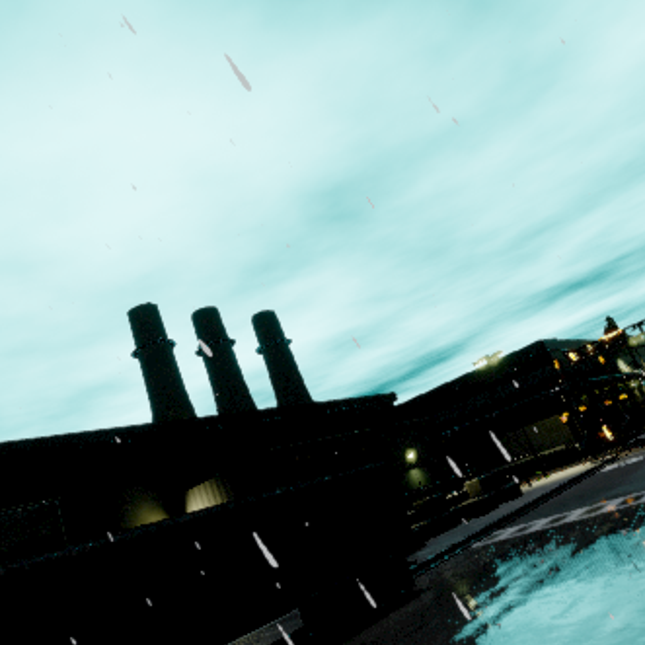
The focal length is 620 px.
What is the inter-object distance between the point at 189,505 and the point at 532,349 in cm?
3888

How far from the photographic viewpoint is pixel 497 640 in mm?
11928

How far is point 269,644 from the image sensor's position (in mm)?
17725

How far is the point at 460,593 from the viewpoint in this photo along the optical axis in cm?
1747

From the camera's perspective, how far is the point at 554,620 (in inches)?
473

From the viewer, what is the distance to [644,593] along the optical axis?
11.9 metres

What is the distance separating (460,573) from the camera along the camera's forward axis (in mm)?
20679

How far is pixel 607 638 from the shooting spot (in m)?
10.2

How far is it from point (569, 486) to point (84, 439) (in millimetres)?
27397

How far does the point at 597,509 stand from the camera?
24954mm

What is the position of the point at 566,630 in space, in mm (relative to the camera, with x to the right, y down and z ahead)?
(3956, 5178, 11221)

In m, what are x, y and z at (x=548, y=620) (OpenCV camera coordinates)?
(3.98, 5.45, 12.15)

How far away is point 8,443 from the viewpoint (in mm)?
27768

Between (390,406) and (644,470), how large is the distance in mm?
25417

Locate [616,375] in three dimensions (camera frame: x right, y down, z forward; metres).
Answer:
(30.33, 5.59, 71.23)
